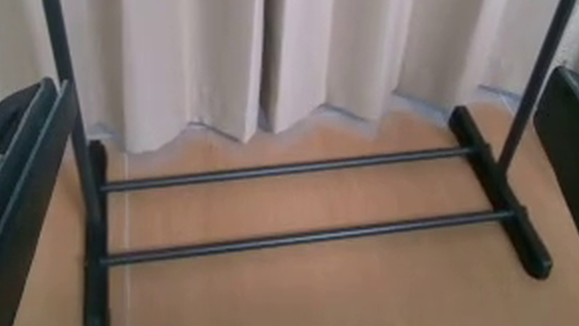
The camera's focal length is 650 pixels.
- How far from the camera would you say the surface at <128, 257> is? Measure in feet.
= 3.6
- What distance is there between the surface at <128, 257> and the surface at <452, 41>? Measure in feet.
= 2.4
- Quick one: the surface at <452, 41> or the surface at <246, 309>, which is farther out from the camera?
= surface at <452, 41>
